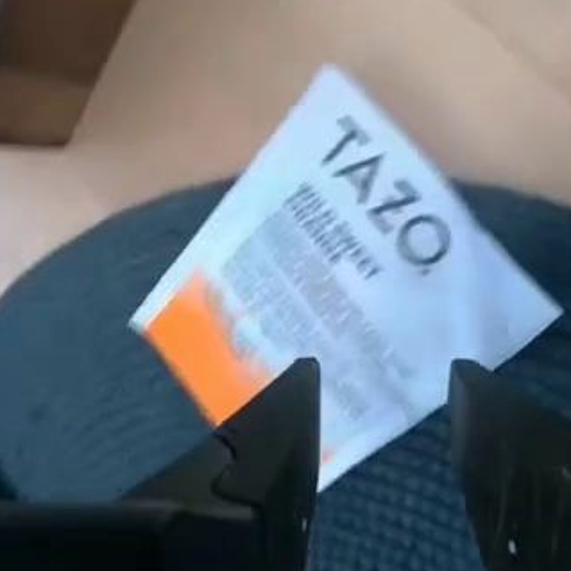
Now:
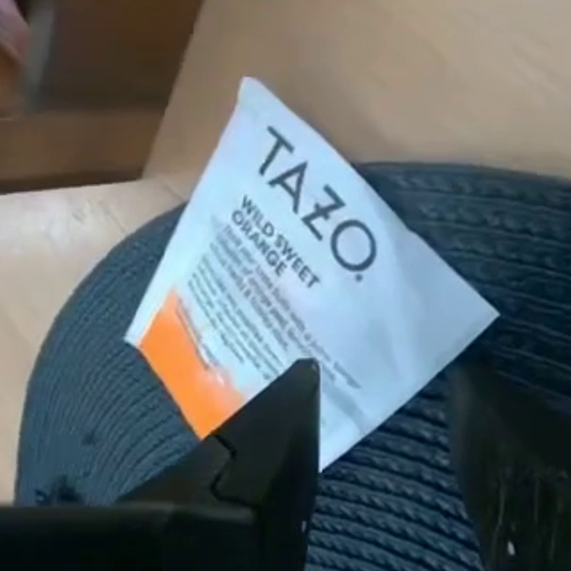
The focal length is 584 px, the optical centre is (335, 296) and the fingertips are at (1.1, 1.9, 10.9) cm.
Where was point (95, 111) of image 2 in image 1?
[32, 78]
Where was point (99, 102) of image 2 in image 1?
[36, 70]
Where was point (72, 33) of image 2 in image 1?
[20, 0]
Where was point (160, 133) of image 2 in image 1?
[88, 107]
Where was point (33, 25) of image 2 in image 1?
out of view
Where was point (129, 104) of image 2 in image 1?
[62, 76]
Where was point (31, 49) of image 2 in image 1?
out of view
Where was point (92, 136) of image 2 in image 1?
[27, 100]
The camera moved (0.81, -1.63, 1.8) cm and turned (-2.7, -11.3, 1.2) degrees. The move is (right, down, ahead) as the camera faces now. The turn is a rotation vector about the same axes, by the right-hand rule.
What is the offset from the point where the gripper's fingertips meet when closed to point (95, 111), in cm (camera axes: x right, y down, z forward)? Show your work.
Same point in image 1: (32, 78)
Lens distortion: small
With the camera's turn undone = (32, 78) rotated by (2.7, 11.3, -1.2) degrees = (158, 69)
Parallax in x = 158 - 95 = 63 px
Pixels from centre = 158 - 335 = -177 px
Depth = (focal length * move right - pixels from centre * move ahead) / parallax = (584 * 0.81 - (-177) * 1.8) / 63 = (473.04 - (-318.6)) / 63 = 791.64 / 63 = 12.6 cm
Right of the camera = (x - centre x) * depth / focal length = (95 - 335) * 12.6 / 584 = -5.2 cm
Down from the camera = (y - centre y) * depth / focal length = (111 - 296) * 12.6 / 584 = -4.0 cm
From the fingertips = (right, down, depth) - fingertips = (-5.2, -4.0, 12.6) - (1.1, 1.9, 10.9) = (-6.3, -5.9, 1.7) cm
Between the fingers? no
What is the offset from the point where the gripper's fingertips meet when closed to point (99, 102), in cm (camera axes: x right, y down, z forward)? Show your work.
Same point in image 1: (36, 70)
Lens distortion: small
With the camera's turn undone = (36, 70) rotated by (2.7, 11.3, -1.2) degrees = (161, 61)
Parallax in x = 161 - 99 = 62 px
Pixels from centre = 161 - 335 = -174 px
Depth = (focal length * move right - pixels from centre * move ahead) / parallax = (584 * 0.81 - (-174) * 1.8) / 62 = (473.04 - (-313.2)) / 62 = 786.24 / 62 = 12.7 cm
Right of the camera = (x - centre x) * depth / focal length = (99 - 335) * 12.7 / 584 = -5.1 cm
Down from the camera = (y - centre y) * depth / focal length = (102 - 296) * 12.7 / 584 = -4.2 cm
From the fingertips = (right, down, depth) - fingertips = (-5.1, -4.2, 12.7) - (1.1, 1.9, 10.9) = (-6.2, -6.1, 1.8) cm
Between the fingers? no
